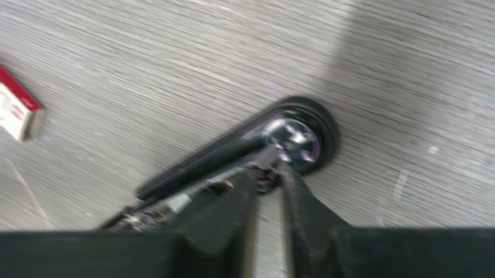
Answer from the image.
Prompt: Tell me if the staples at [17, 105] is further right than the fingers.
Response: nope

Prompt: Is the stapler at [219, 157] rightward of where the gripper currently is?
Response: nope

